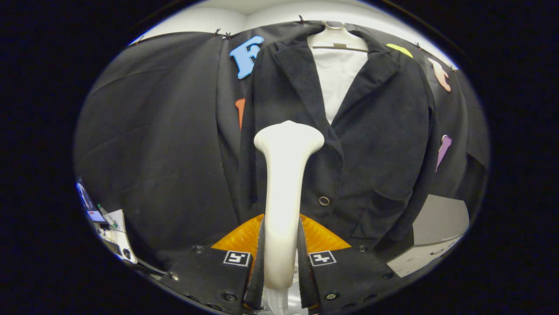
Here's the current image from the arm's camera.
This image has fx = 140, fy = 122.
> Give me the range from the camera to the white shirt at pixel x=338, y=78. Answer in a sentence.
Looking through the camera, the white shirt at pixel x=338, y=78 is about 8.1 inches away.
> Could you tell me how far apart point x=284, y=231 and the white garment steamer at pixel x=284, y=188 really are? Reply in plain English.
Straight-line distance, point x=284, y=231 to the white garment steamer at pixel x=284, y=188: 1.8 inches.
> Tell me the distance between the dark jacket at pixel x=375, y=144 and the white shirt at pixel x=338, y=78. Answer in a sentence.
The dark jacket at pixel x=375, y=144 and the white shirt at pixel x=338, y=78 are 6.0 inches apart.
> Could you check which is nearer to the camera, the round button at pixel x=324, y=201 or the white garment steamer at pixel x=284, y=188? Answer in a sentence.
Between the white garment steamer at pixel x=284, y=188 and the round button at pixel x=324, y=201, the nearer to the camera turns out to be the white garment steamer.
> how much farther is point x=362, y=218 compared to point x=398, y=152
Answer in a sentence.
Along the optical axis, point x=362, y=218 is offset behind point x=398, y=152 by 2.2 inches.
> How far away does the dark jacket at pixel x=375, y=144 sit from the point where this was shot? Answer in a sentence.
The distance from the camera to the dark jacket at pixel x=375, y=144 comes out to 7.9 inches.
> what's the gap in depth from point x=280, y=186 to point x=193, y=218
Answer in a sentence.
From the camera, point x=193, y=218 is more distant than point x=280, y=186 by 26.4 inches.
